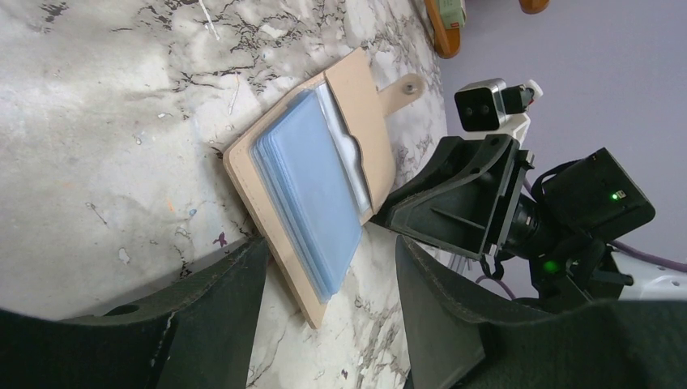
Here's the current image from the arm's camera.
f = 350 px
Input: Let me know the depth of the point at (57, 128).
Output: Approx. 89 millimeters.
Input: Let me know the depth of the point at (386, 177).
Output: Approx. 272 millimeters.
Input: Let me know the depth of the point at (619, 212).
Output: Approx. 284 millimeters.
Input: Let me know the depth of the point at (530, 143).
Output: Approx. 624 millimeters.
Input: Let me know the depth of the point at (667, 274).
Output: Approx. 318 millimeters.
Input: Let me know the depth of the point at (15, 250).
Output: Approx. 80 millimeters.
